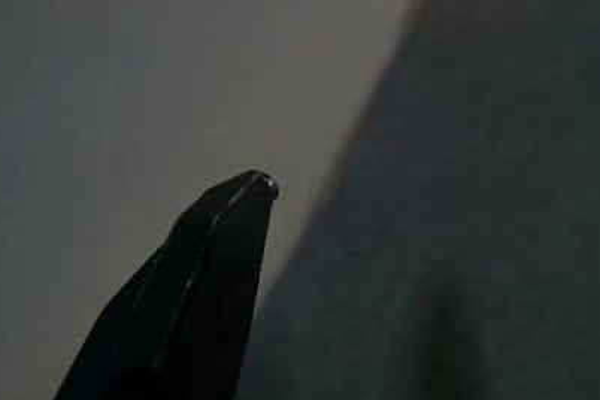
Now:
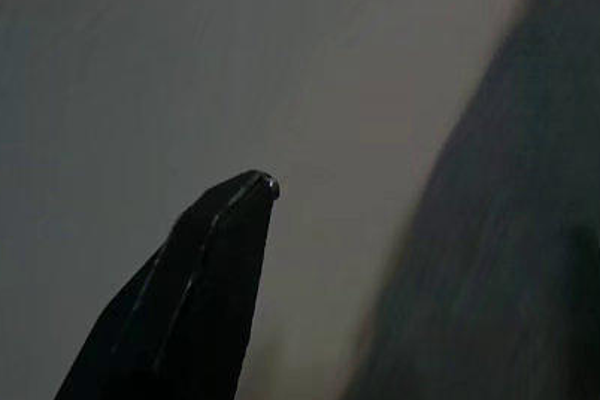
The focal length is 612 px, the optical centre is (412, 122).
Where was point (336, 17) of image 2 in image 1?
[198, 113]
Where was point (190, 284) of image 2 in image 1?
on the gripper
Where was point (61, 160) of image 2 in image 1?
out of view
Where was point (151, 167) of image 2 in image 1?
[16, 262]
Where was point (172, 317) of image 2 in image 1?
on the gripper
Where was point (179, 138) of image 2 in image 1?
[45, 231]
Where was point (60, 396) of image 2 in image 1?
on the gripper
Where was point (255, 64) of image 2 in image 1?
[120, 157]
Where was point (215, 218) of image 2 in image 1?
on the gripper
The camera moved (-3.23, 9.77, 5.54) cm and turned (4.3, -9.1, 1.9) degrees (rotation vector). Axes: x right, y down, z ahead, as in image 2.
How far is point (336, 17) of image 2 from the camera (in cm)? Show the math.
Match in image 1: (198, 113)
Lens distortion: small
Without the rotation = (198, 113) rotated by (-4.3, 9.1, -1.9) degrees = (302, 164)
Parallax in y = 164 - 17 = 147 px
Pixels from centre = 164 - 122 = 42 px
Depth = (focal length · move down - pixels from centre · move ahead) / parallax = (612 · 9.77 - 42 · 5.54) / 147 = (5979.24 - 232.68) / 147 = 5746.56 / 147 = 39.1 cm
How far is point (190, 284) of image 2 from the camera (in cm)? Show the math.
Match in image 1: it moves with the camera, so can't triangulate
Estimated depth ≈ 7.4 cm
